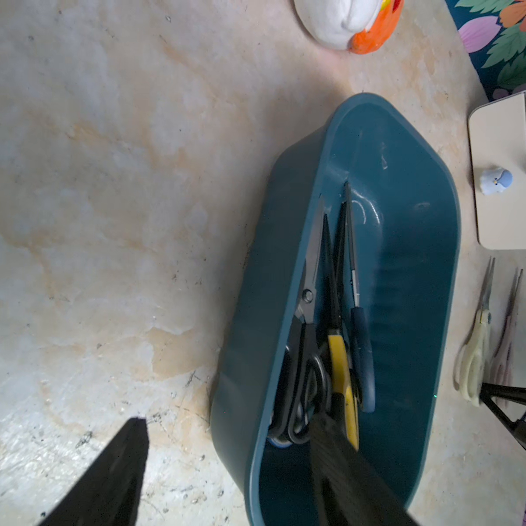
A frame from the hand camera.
Q: Sideways, where's the blue handle at (363, 349) compared to the fingertips? Use meters. A rough figure will do. Number only. Count right as positive.
A: +0.09
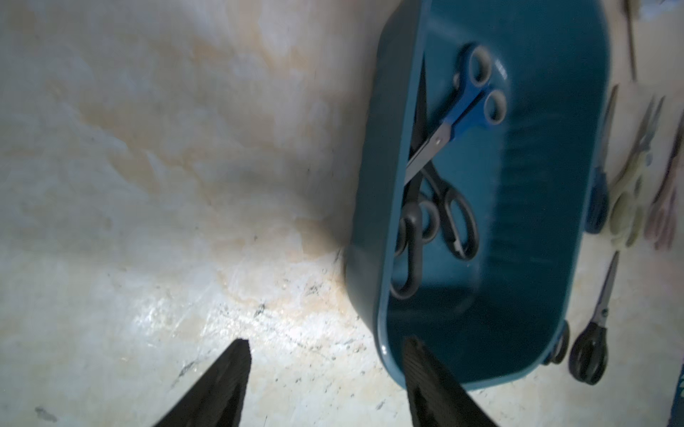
Q: Sideways, where's the blue handle at (597, 215) compared to the fingertips? Use meters. A rough figure will do. Number only. Use signs: + is right.
A: +0.31
